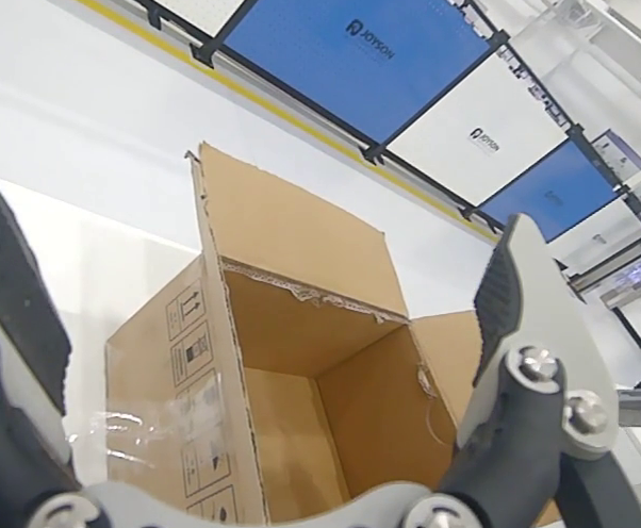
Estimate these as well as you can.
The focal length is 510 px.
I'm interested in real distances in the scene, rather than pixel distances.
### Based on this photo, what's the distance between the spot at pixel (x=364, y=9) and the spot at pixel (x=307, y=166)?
0.897 m

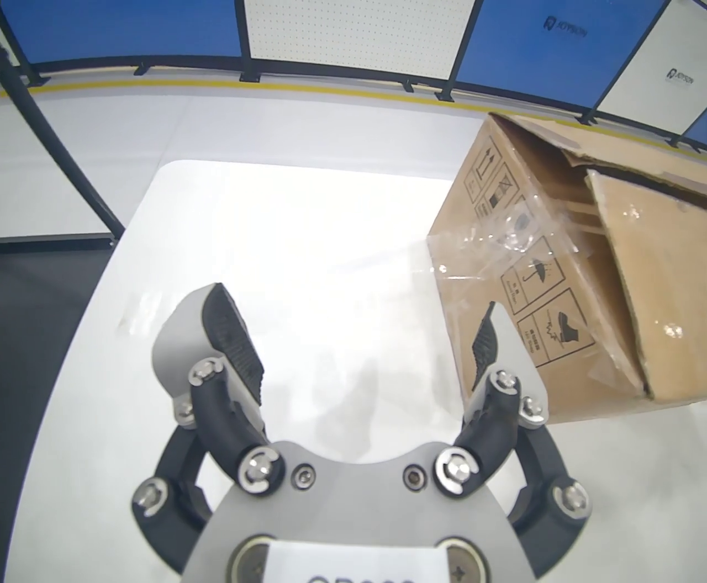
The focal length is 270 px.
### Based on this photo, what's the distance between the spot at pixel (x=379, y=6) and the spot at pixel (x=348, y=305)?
2.217 m

